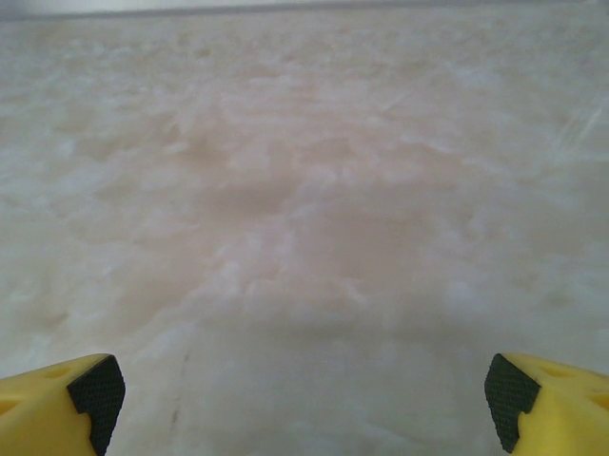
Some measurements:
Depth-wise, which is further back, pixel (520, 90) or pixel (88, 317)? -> pixel (520, 90)
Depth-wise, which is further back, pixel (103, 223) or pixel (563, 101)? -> pixel (563, 101)
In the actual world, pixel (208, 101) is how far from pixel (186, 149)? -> 0.057m
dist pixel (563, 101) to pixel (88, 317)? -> 0.328m
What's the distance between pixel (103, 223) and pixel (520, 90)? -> 0.299m
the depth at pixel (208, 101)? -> 0.287m
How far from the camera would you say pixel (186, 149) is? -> 0.253m
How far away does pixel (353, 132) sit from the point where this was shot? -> 0.253m
